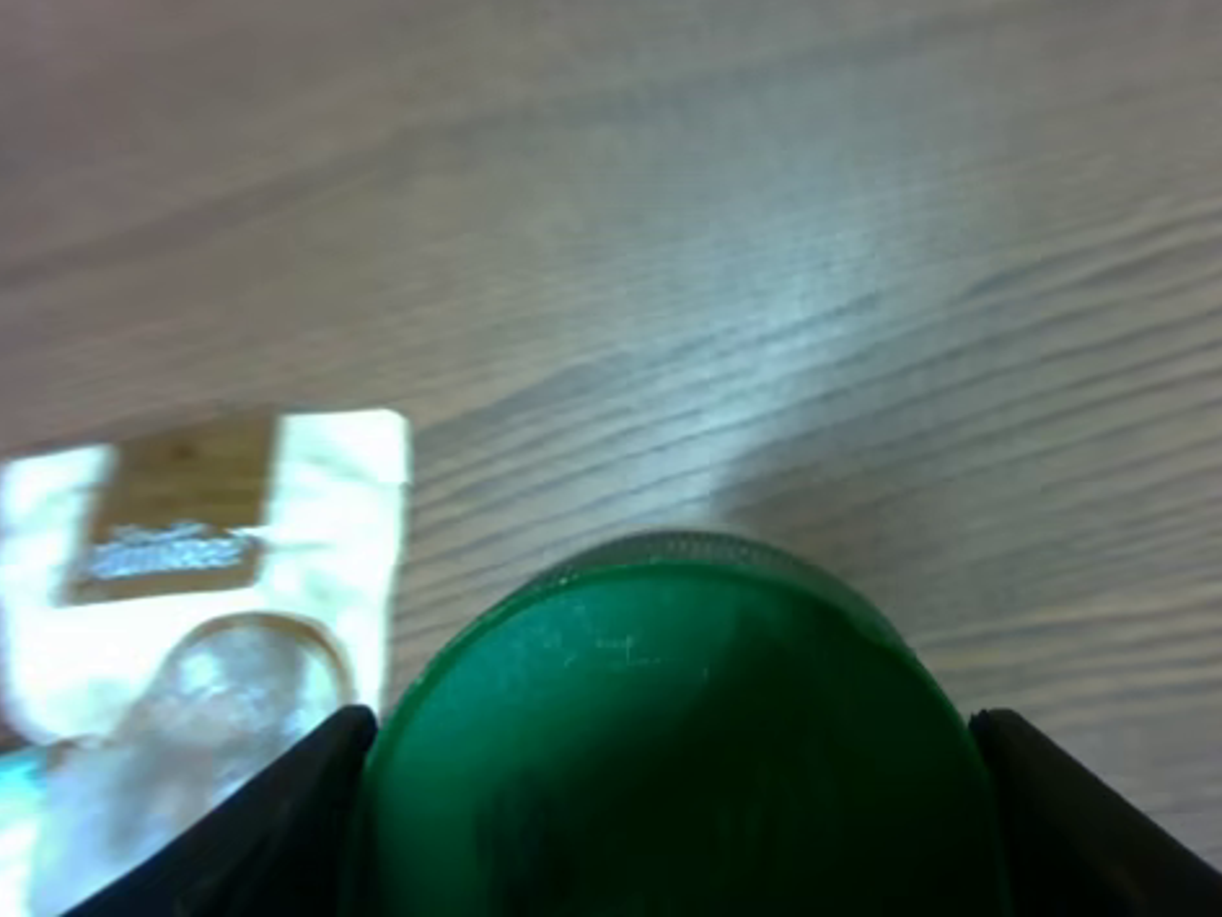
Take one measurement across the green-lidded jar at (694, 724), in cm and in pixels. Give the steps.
Real size: about 5.0 cm
Edge pixels: (383, 726), (960, 723)
Size in the image = sqrt((960 - 383)^2 + (726 - 723)^2) = 577 px
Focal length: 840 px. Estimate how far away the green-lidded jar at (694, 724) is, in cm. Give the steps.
Depth = focal length * real size / size in the image = 840 * 5.0 / 577 = 7.3 cm
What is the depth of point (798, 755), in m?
0.072
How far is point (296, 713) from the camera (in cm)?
28.9
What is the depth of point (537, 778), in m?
0.071
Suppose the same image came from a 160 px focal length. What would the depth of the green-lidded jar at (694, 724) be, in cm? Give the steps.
Depth = focal length * real size / size in the image = 160 * 5.0 / 577 = 1.4 cm
